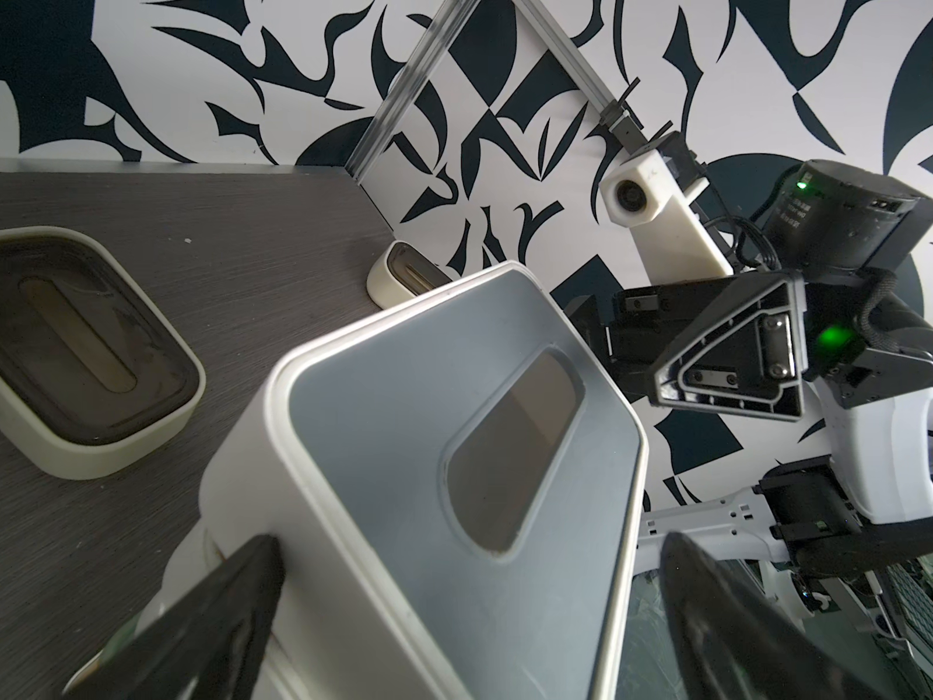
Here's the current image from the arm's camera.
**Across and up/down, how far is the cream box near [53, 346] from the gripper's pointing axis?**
0.322 m left; 0.058 m down

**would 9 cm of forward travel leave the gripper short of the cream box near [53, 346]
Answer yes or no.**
yes

